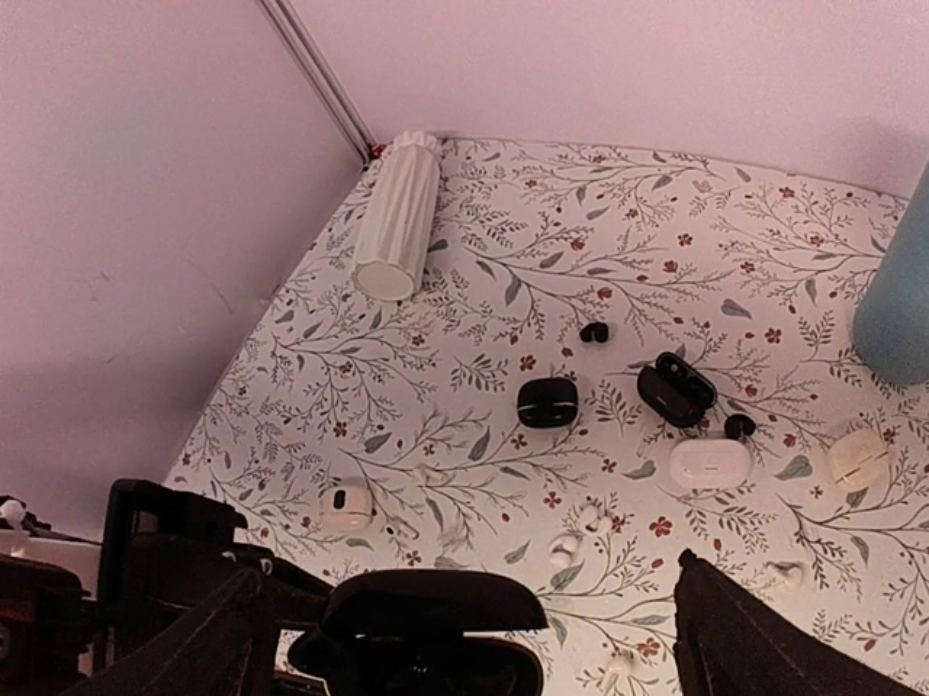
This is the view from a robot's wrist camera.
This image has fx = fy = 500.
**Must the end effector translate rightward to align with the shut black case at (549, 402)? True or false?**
true

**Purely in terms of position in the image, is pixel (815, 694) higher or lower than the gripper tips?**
lower

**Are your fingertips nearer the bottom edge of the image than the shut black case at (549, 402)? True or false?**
true

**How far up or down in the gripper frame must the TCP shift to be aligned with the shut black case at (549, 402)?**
down 13.3 cm

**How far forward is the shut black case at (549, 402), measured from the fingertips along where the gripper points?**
29.2 cm

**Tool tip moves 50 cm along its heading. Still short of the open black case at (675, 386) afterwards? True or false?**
false

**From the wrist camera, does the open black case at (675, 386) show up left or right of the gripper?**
right

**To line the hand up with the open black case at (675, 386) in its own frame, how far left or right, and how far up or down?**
right 17.3 cm and down 10.8 cm

